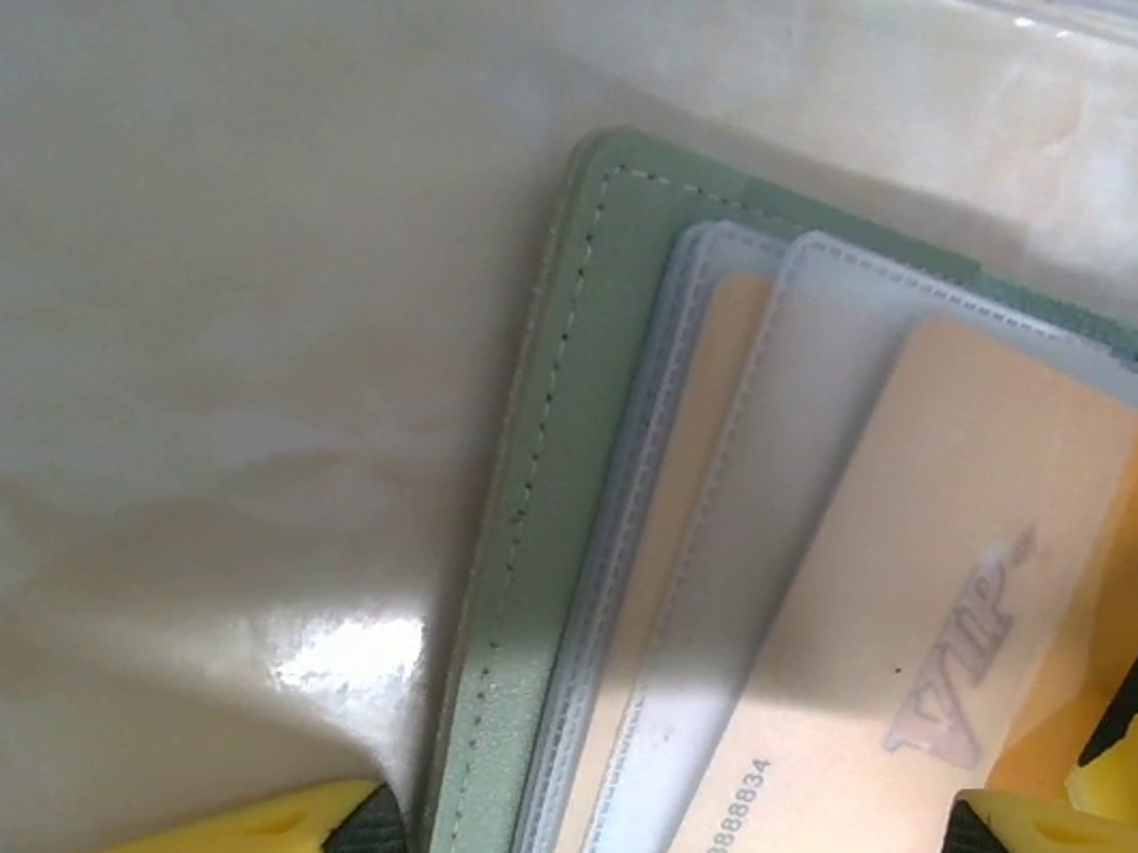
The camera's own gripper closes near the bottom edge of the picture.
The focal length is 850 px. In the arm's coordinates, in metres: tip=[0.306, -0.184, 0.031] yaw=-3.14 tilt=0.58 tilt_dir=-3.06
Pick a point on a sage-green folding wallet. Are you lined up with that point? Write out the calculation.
Sage-green folding wallet: at (638, 191)
Going straight down, the gripper lands at: (650, 804)
Error right in the image ≈ 0.003 m
Error up in the image ≈ 0.065 m
Image right, in the arm's axes = (cos(yaw), sin(yaw)) = (cos(-3.14), sin(-3.14)) = (-1.000, -0.002)
Image up, in the arm's axes = (-sin(yaw), cos(yaw)) = (0.002, -1.000)
Move = error right × image right + error up × image up = 0.003 × (-1.000, -0.002) + 0.065 × (0.002, -1.000) = (-0.003, -0.065) m
Target = tip + move = (0.306, -0.184) + (-0.003, -0.065) = (0.303, -0.249) m
Distance to move = √((-0.003)² + (-0.065)²) = 0.065 m
Lined up (within 0.02 m)? 0.065 ≥ 0.02, so no
